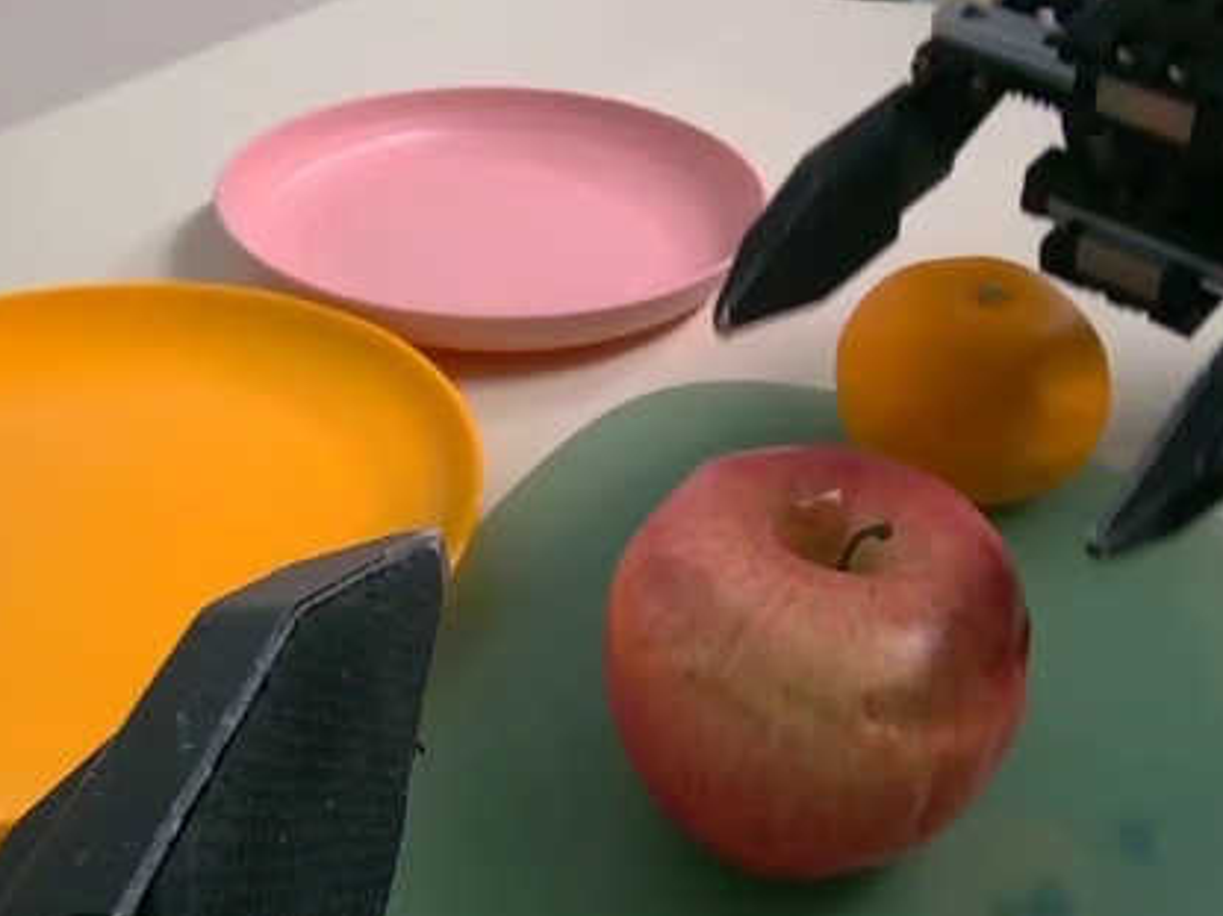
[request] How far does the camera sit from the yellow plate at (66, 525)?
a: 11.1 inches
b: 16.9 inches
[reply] a
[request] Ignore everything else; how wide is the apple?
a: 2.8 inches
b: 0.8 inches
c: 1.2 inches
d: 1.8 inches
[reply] a
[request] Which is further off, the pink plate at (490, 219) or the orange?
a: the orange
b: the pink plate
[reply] b
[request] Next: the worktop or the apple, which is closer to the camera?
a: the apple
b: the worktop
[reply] a
